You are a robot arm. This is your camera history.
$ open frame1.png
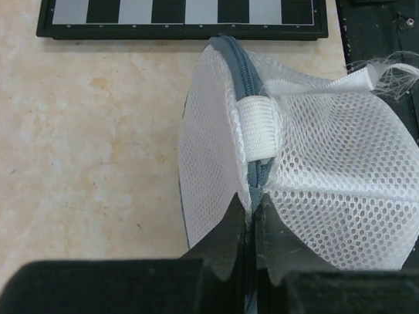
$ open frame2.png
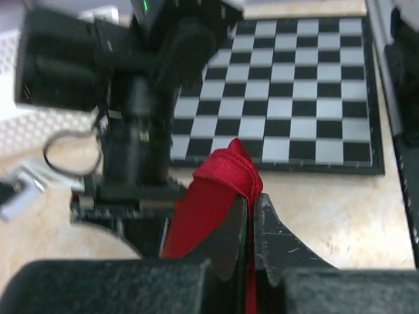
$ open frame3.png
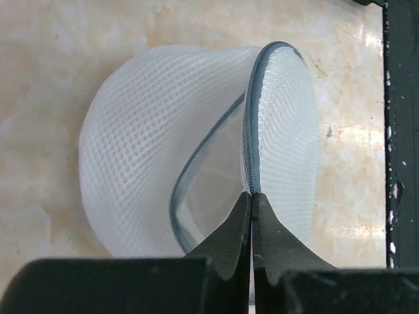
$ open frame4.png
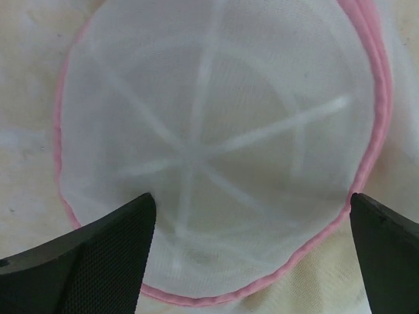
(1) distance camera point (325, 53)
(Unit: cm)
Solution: 12.1 centimeters
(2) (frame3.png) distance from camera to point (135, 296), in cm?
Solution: 3.2 centimeters
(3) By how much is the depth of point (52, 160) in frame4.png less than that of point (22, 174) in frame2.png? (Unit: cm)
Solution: 7.3 centimeters
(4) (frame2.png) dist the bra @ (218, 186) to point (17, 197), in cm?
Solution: 18.6 centimeters
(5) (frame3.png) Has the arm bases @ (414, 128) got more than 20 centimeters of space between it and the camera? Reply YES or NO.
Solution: YES
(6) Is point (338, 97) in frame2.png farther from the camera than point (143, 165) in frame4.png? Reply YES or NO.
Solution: YES
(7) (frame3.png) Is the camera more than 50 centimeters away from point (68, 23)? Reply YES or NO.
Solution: NO
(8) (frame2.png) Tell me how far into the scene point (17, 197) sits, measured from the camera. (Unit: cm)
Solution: 26.5 centimeters
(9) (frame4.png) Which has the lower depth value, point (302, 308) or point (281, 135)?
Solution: point (281, 135)
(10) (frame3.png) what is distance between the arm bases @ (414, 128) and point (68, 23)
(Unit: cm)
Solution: 36.4 centimeters
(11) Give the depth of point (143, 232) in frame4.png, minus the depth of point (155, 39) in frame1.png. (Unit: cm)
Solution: -25.1 centimeters
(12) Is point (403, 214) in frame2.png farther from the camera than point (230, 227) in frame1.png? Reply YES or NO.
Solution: YES
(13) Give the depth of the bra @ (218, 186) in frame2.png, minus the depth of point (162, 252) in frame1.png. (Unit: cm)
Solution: -18.3 centimeters
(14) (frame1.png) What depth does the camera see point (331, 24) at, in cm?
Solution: 37.9 centimeters
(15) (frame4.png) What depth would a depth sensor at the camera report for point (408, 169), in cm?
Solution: 13.5 centimeters
